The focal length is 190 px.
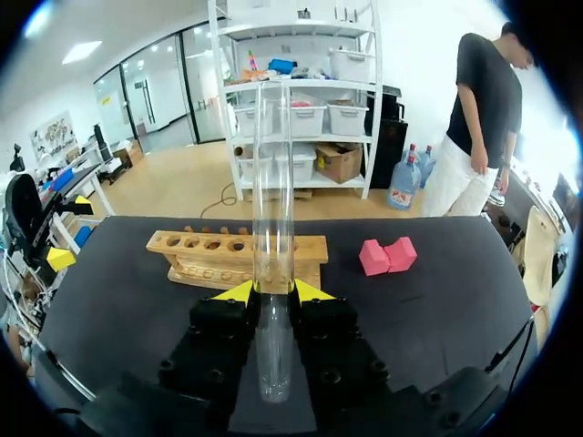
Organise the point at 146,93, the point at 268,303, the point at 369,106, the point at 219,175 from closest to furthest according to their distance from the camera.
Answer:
the point at 268,303 → the point at 369,106 → the point at 219,175 → the point at 146,93

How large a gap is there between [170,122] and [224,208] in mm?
3541

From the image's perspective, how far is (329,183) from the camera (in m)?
1.564

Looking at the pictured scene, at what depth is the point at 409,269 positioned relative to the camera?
259 mm

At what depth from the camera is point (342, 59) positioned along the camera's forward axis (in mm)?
937

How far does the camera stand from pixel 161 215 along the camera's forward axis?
5.602 feet

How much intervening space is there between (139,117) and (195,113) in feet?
5.365

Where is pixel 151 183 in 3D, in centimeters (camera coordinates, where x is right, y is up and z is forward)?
(-179.1, 40.0, 224.7)

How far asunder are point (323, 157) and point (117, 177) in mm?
3606

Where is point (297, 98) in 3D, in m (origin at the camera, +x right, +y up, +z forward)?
(0.115, 0.743, 1.105)

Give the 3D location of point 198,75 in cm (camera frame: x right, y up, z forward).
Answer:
(-137.1, 230.2, 241.5)

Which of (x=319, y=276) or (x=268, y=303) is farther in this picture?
(x=319, y=276)

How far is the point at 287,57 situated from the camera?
131.9 centimetres

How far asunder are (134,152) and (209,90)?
194.8 centimetres

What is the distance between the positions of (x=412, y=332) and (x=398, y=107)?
184.3cm

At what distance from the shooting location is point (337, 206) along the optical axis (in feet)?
5.203

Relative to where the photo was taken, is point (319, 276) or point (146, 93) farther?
point (146, 93)

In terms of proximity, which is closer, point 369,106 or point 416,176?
point 416,176

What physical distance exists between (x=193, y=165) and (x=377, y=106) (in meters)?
2.390

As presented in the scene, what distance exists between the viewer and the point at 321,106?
1118 millimetres

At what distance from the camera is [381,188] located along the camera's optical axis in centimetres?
172.2

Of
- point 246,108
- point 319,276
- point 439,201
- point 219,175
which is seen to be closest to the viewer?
point 319,276

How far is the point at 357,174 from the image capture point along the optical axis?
161.8 cm
